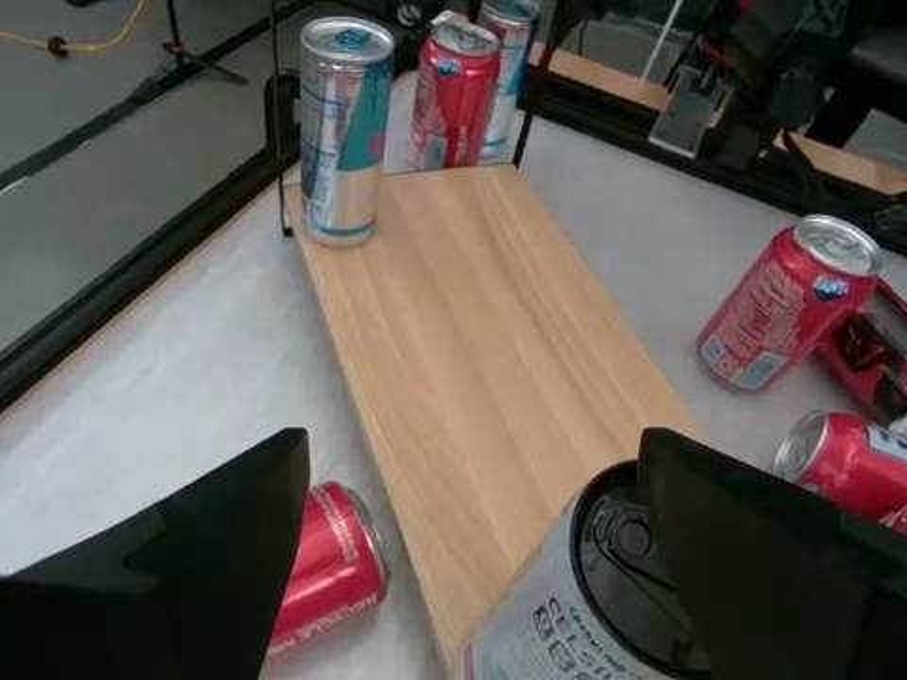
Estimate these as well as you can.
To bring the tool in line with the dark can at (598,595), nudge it right.
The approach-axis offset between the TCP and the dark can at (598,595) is 1.6 cm.
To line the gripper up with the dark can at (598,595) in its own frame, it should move 3.2 cm right and 4.7 cm down.
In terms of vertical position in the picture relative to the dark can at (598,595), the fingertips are further up.
